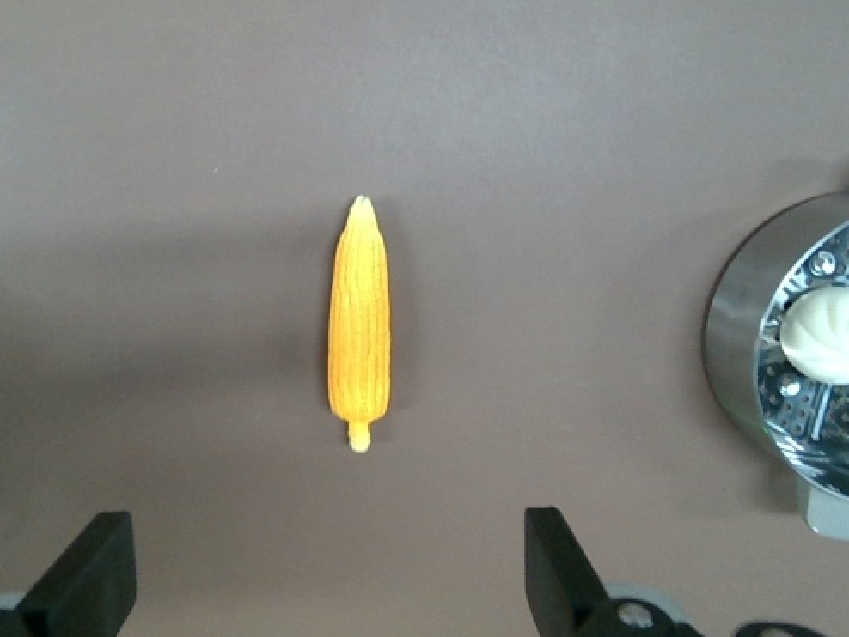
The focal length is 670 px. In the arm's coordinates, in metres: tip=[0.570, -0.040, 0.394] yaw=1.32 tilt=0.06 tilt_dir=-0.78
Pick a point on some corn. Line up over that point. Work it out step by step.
Corn: pixel (361, 289)
Going straight down, the gripper lands at: (370, 276)
Gap right in the picture ≈ -0.007 m
Gap up in the picture ≈ -0.010 m
Picture right, in the arm's axes = (cos(yaw), sin(yaw)) = (cos(1.32), sin(1.32)) = (0.248, 0.969)
Picture up, in the arm's axes = (-sin(yaw), cos(yaw)) = (-0.969, 0.248)
Move = gap right * picture right + gap up * picture up = -0.007 * (0.248, 0.969) + (-0.010) * (-0.969, 0.248) = (0.008, -0.009) m
Goal = tip + move = (0.570, -0.040) + (0.008, -0.009) = (0.578, -0.049) m
Distance to move = sqrt(0.008^2 + (-0.009)^2) = 0.012 m
Lined up before the move (within 0.02 m)? 0.012 < 0.02, so yes
